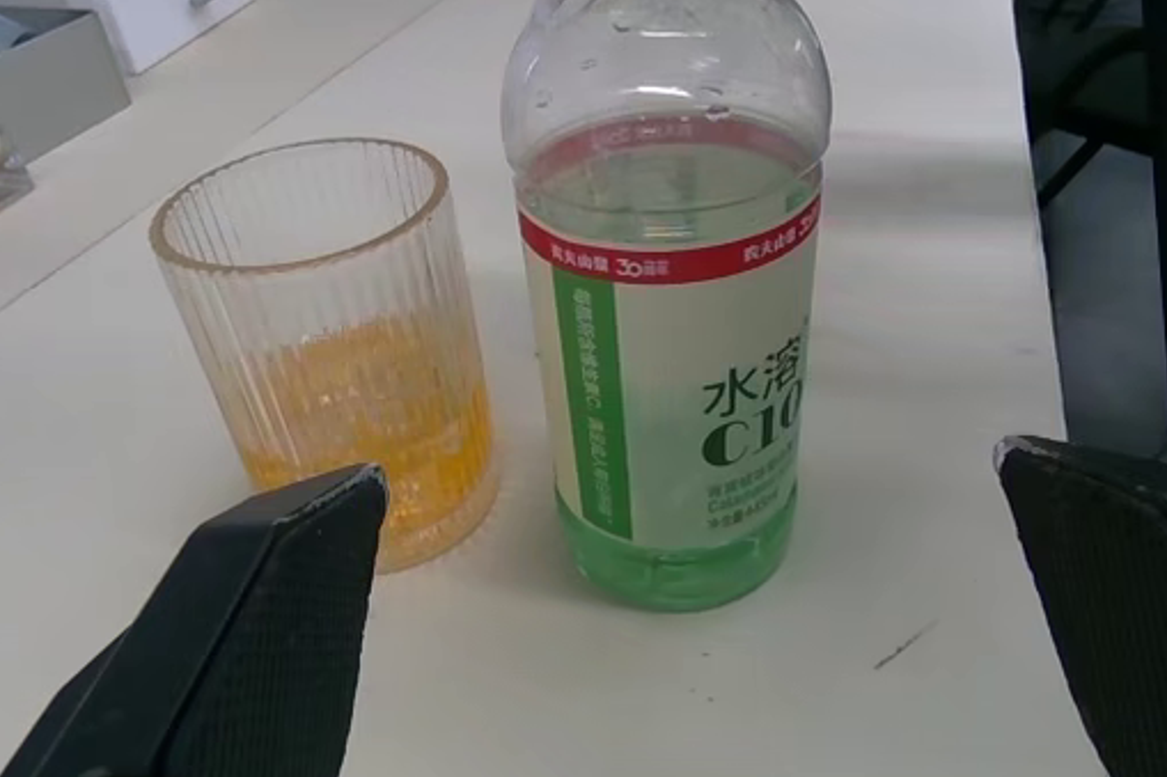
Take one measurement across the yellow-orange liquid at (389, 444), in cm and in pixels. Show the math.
True span ≈ 6.3 cm
Endpoints: (251, 474), (489, 423)
Span in pixels = √((489 - 251)² + (474 - 423)²) = 243 px
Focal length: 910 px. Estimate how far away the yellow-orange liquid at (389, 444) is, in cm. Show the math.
Distance from the camera = focal length × true span / span in pixels = 910 × 6.3 / 243 = 23.6 cm
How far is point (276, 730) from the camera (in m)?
0.069
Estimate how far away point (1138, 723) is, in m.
0.075
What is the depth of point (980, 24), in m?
0.540
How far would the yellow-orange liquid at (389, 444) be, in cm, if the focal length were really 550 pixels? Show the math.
Distance from the camera = focal length × true span / span in pixels = 550 × 6.3 / 243 = 14.3 cm
